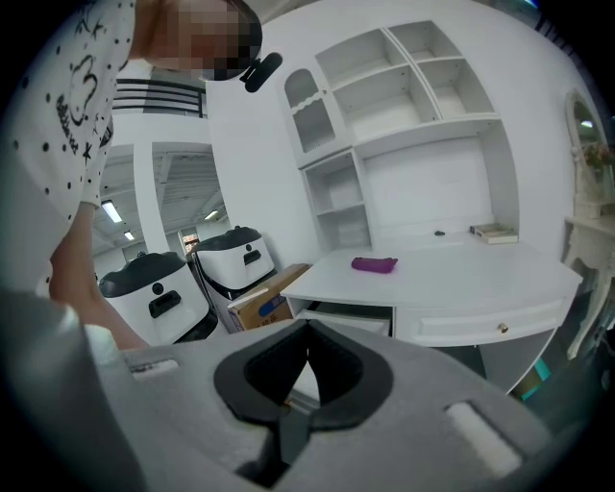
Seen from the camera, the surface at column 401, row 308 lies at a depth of 307 mm.
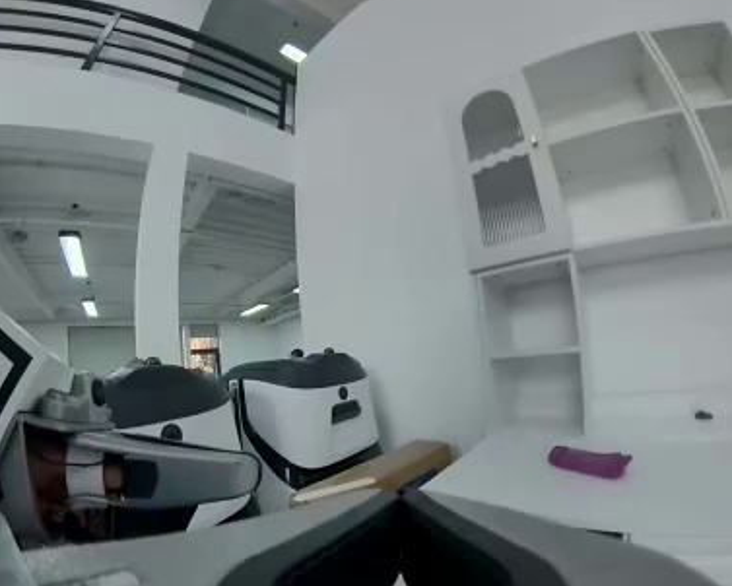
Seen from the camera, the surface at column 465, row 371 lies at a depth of 1057 mm.
